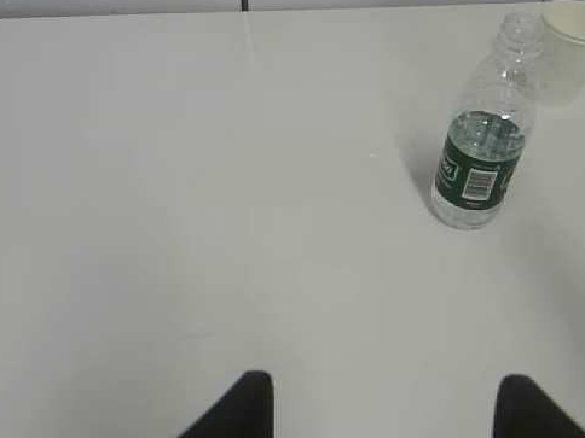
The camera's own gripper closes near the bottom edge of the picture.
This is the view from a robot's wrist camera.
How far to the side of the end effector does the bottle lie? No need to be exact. From here, 7 cm right.
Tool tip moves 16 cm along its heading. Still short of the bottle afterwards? yes
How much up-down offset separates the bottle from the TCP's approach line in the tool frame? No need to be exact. 1 cm up in the wrist view.
